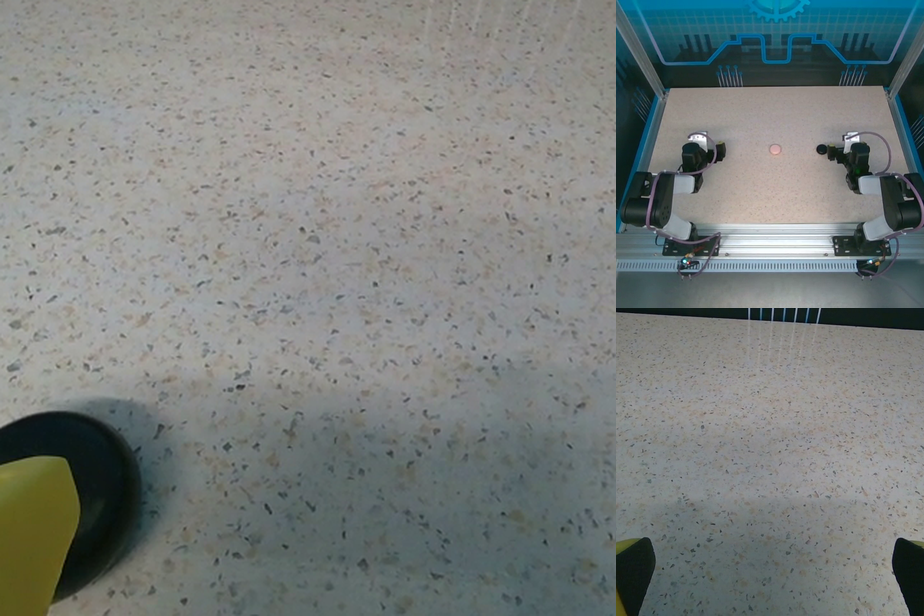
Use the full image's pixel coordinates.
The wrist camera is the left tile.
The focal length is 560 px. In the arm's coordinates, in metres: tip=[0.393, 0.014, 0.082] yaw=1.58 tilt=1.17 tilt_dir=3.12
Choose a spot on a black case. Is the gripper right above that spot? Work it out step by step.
Black case: pixel (101, 481)
Where the gripper would land: (332, 586)
Gap right in the image ≈ -0.061 m
Gap up in the image ≈ 0.020 m
Image right, in the arm's axes = (cos(yaw), sin(yaw)) = (cos(1.58), sin(1.58)) = (-0.009, 1.000)
Image up, in the arm's axes = (-sin(yaw), cos(yaw)) = (-1.000, -0.009)
Move = gap right * image right + gap up * image up = -0.061 * (-0.009, 1.000) + 0.020 * (-1.000, -0.009) = (-0.019, -0.061) m
Goal = tip + move = (0.393, 0.014) + (-0.019, -0.061) = (0.374, -0.047) m
Length of the move = sqrt((-0.019)^2 + (-0.061)^2) = 0.064 m
Lined up (within 0.02 m)? 0.064 >= 0.02, so no
